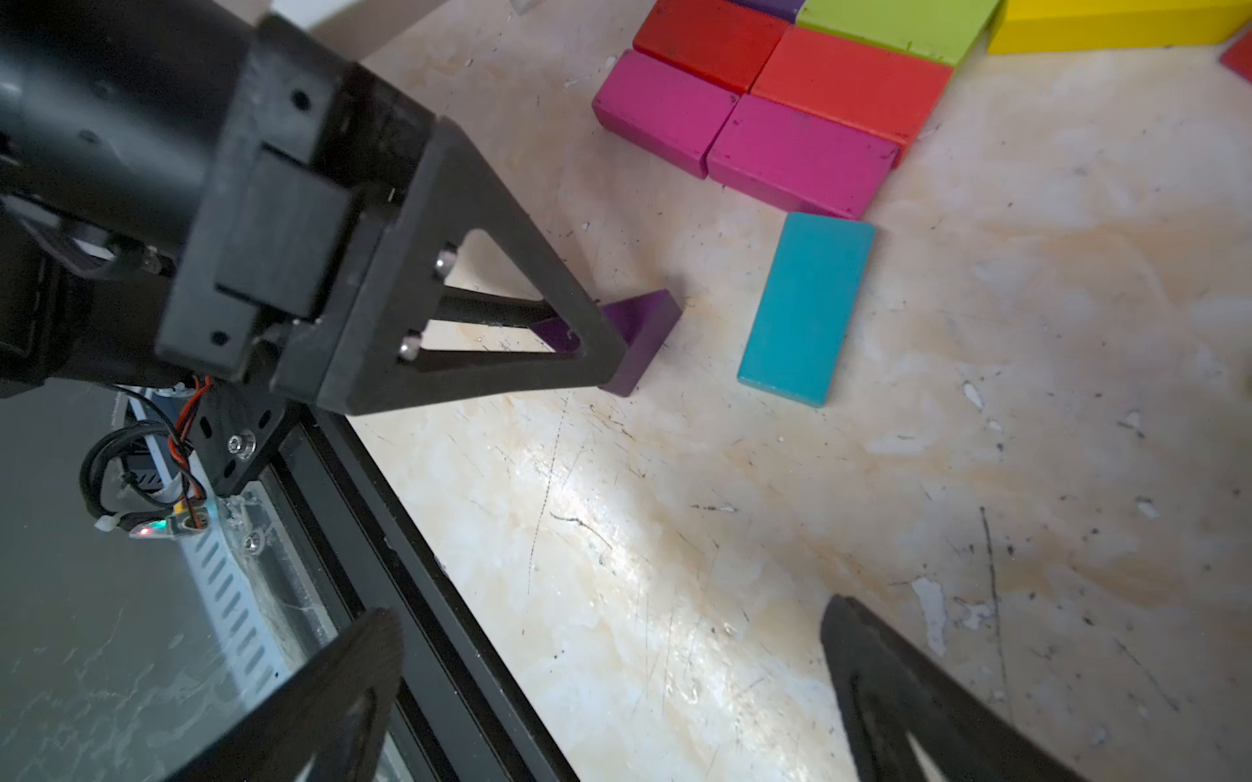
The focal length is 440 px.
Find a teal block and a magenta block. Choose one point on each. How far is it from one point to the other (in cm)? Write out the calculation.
Teal block: at (823, 246), depth ≈ 15.5 cm
Magenta block: at (793, 158), depth ≈ 16.3 cm
Offset across the image ≈ 3.3 cm
Depth offset = 16.3 - 15.5 = 0.8 cm
Distance = sqrt(offset across the image^2 + depth offset^2) = sqrt(3.3^2 + 0.8^2) = 3.4 cm
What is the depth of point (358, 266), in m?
0.093
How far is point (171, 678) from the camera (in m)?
0.252
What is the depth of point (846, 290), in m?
0.150
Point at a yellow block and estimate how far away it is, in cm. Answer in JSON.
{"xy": [1041, 25], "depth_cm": 14.5}
